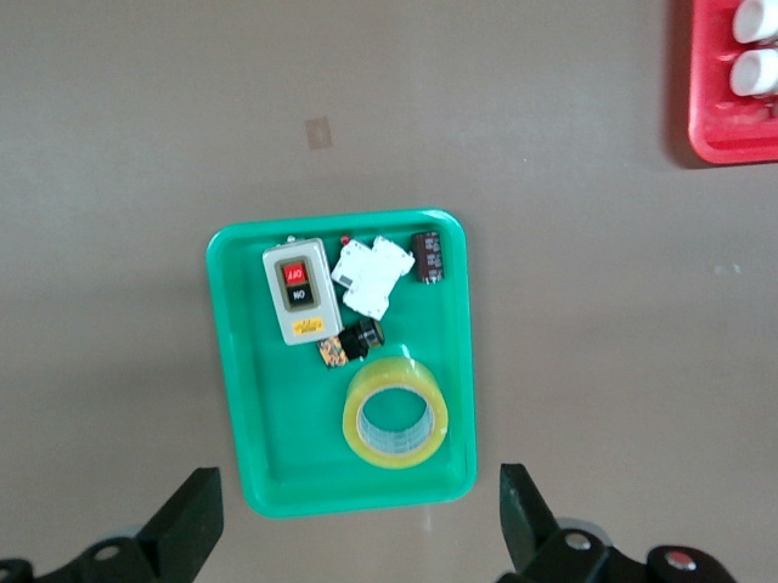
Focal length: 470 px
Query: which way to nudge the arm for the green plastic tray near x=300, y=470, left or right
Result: My answer: left.
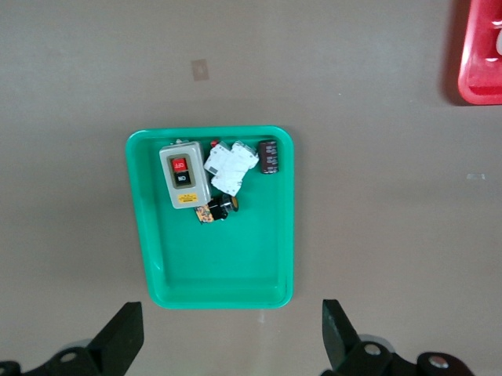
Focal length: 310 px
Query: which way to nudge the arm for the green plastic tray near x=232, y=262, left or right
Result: My answer: left.
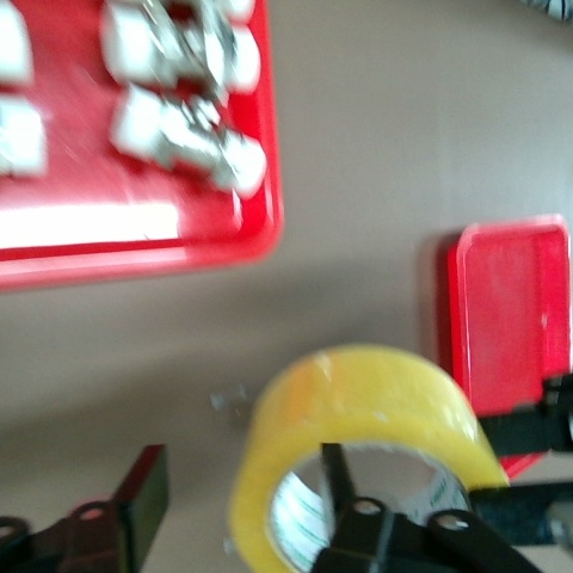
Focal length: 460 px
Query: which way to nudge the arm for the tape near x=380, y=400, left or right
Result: My answer: right.
